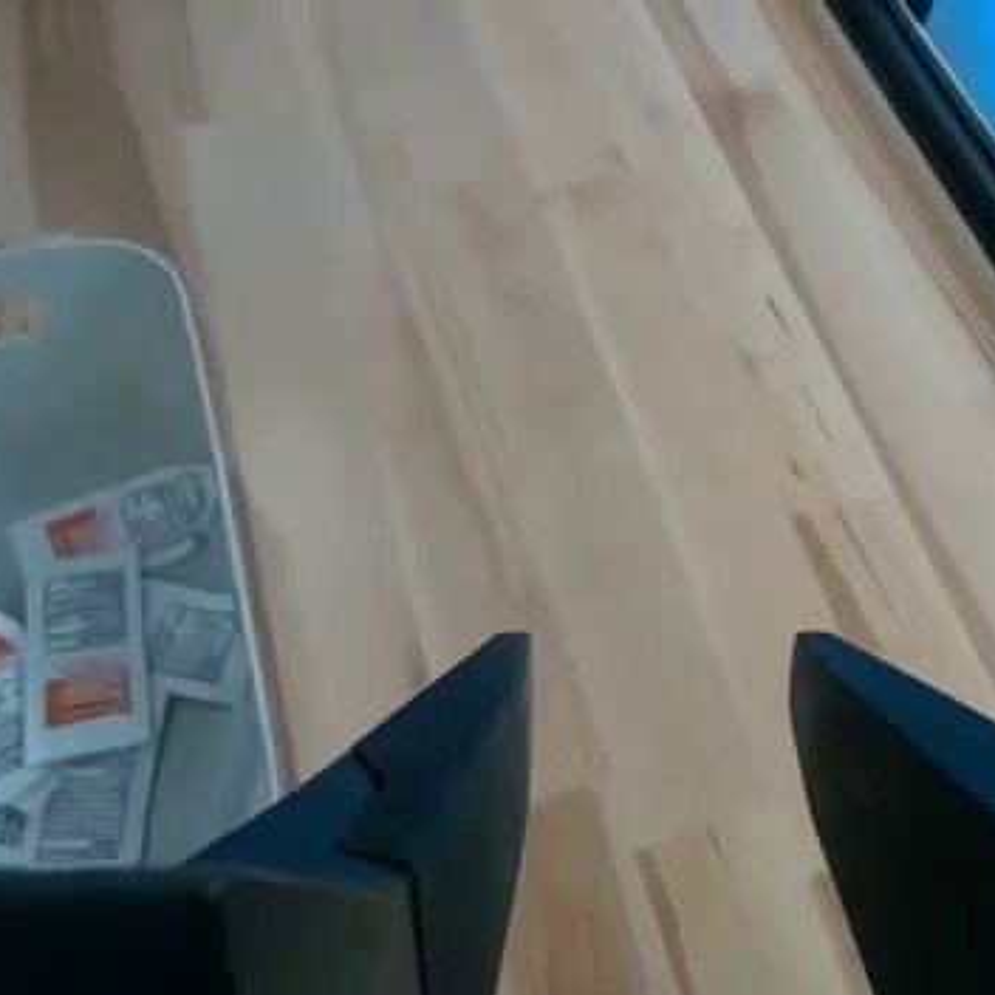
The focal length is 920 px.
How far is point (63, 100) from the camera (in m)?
0.368
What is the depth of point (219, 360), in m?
0.325
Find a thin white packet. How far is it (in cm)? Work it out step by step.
Location: (83, 592)
Endpoints: (26, 660), (142, 653)
Span in the image = √((142 - 26)² + (660 - 653)²) = 116 px
Physical span ≈ 3.2 cm
Depth = focal length · physical span / span in the image = 920 · 3.2 / 116 = 25.4 cm
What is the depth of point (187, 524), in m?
0.289
